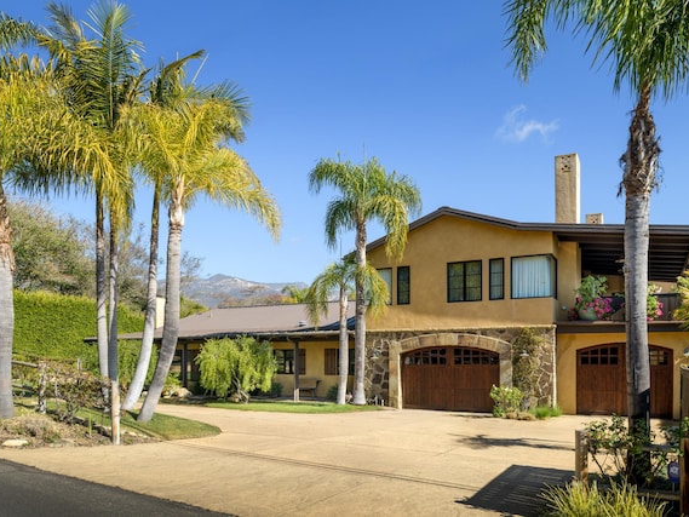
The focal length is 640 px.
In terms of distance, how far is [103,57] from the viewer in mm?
15966

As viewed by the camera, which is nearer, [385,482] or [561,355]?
[385,482]

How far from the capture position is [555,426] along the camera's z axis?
1749cm

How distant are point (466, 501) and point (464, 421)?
10.5m

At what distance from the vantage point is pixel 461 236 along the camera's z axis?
23137 mm

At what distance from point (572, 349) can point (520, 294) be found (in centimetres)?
245

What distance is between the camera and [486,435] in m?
15.6

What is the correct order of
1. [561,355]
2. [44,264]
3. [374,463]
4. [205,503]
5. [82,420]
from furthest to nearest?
[44,264] > [561,355] > [82,420] > [374,463] > [205,503]

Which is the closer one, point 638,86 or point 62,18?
point 638,86

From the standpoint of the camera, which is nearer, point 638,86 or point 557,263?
point 638,86

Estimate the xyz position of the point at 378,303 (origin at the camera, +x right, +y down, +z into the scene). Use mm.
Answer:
(1215, 1602, 22874)

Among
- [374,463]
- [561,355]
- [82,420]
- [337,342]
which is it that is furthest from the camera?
[337,342]

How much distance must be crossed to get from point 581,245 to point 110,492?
1833 cm

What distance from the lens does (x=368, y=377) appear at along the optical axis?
24.8m

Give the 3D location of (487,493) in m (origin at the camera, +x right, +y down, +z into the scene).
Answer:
(2.02, 3.31, 9.00)

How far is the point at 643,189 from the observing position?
935 centimetres

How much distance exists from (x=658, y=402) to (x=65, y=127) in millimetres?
18247

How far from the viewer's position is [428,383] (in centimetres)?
2345

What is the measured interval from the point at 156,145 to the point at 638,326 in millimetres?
10790

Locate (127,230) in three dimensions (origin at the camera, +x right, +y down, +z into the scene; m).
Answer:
(-6.02, -0.77, 17.90)

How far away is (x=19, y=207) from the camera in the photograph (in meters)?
40.1

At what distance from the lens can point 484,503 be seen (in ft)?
27.7

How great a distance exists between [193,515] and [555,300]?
16.4 m
